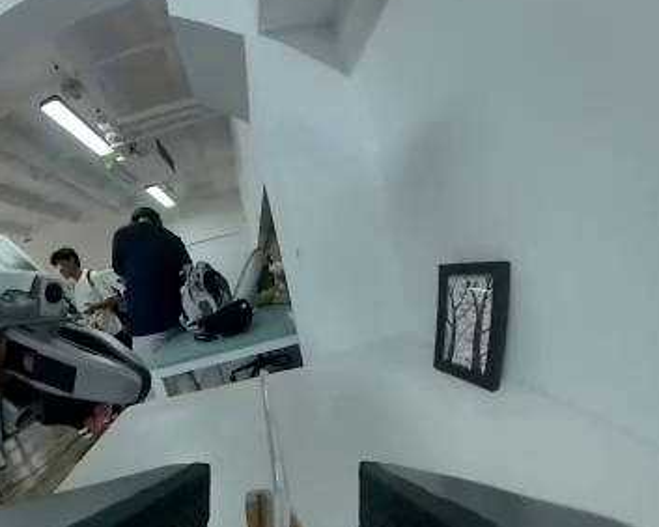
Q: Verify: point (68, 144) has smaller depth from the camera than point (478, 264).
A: no
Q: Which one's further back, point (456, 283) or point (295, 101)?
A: point (295, 101)
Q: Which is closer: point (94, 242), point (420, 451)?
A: point (420, 451)
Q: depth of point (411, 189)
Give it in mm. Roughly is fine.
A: about 481 mm
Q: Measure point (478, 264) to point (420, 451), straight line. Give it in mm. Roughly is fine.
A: about 234 mm
